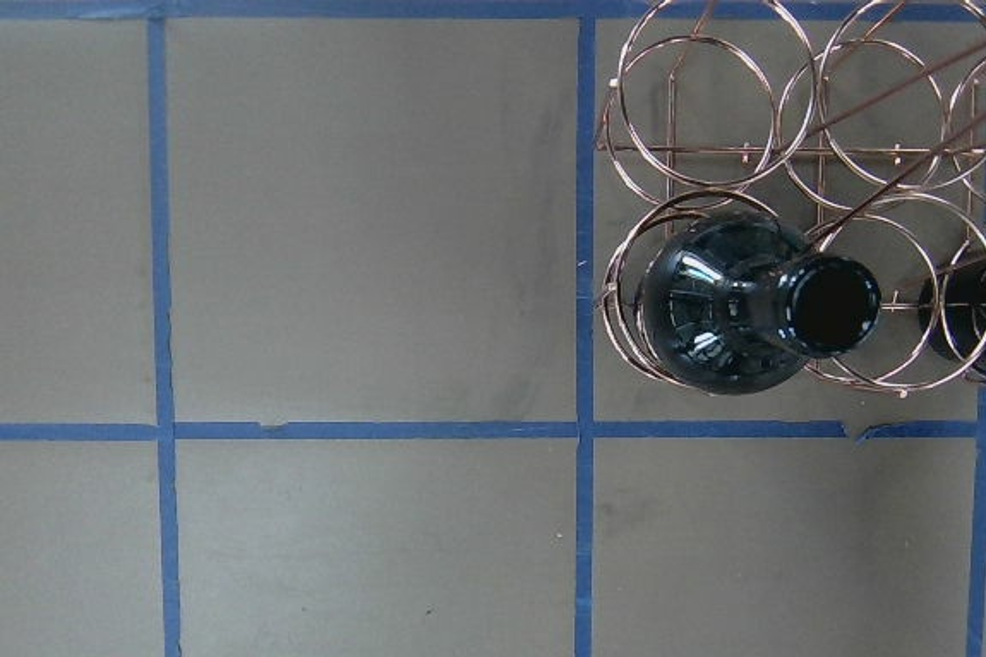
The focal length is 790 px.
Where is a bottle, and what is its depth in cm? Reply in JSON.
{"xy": [741, 304], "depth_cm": 26.3}
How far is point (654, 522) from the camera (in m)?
0.472
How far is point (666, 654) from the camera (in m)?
0.479
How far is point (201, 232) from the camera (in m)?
0.454
